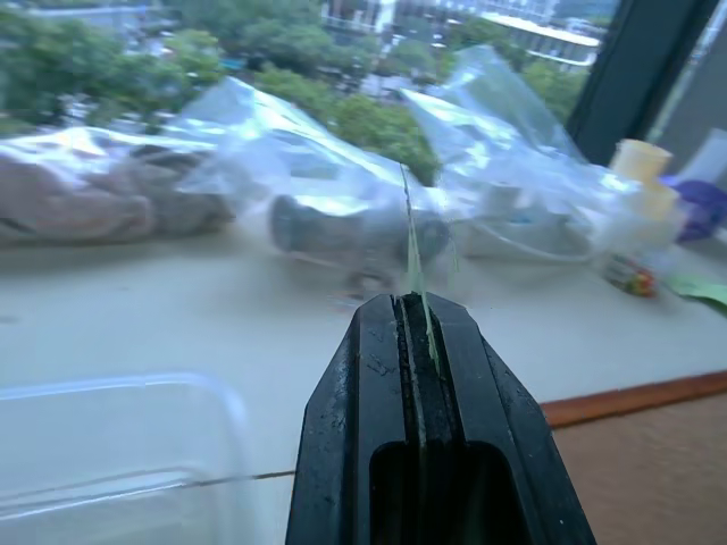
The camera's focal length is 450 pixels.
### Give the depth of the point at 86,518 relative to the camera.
About 189 mm.

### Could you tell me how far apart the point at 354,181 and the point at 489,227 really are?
About 130 mm.

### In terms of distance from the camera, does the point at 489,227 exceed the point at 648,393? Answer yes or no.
Yes.

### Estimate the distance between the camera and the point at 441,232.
About 378 mm.

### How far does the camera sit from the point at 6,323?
About 267 mm.

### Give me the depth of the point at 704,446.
About 307 mm.

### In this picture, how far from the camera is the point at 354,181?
About 360 mm.

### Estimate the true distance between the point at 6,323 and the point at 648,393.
About 450 mm.

